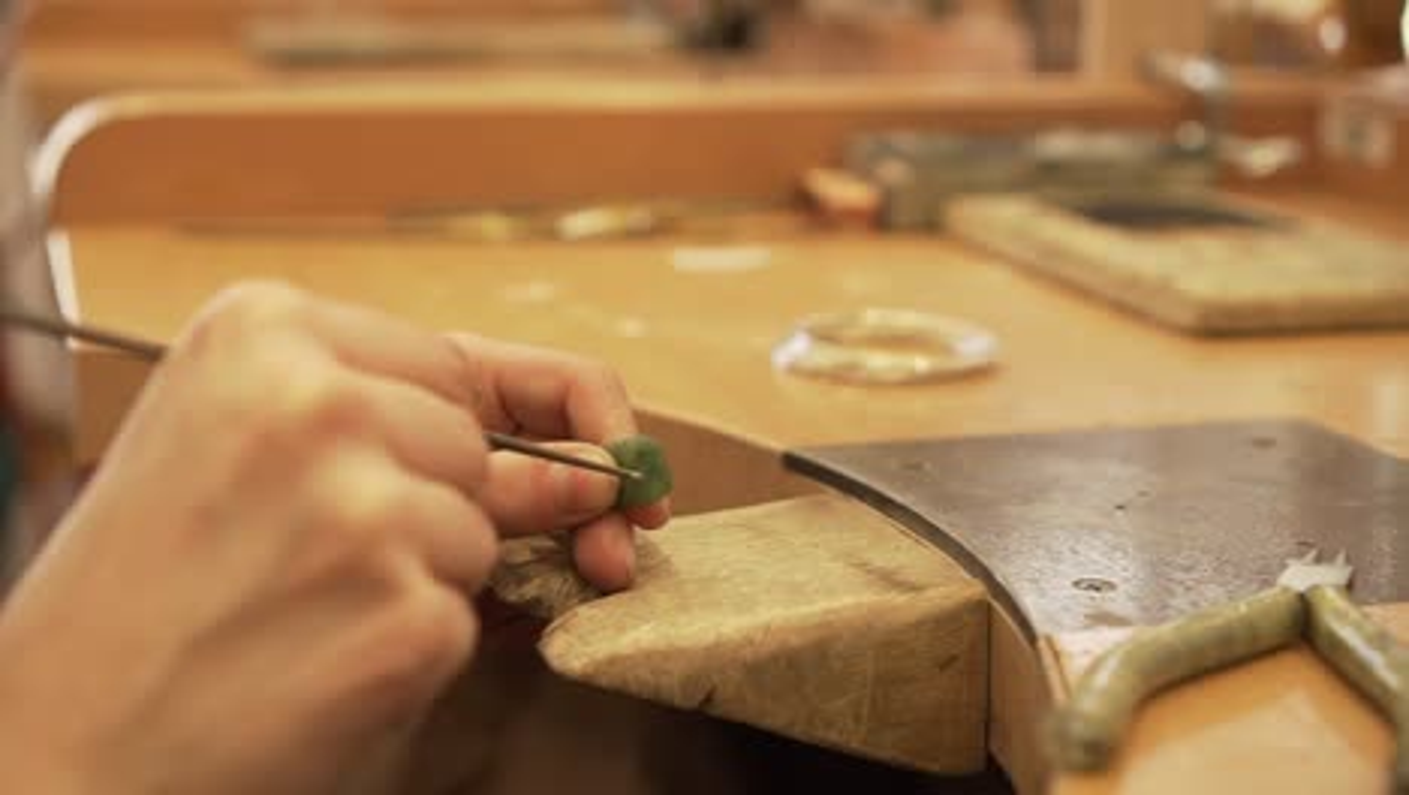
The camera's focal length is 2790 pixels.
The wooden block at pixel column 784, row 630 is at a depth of 581 millimeters.
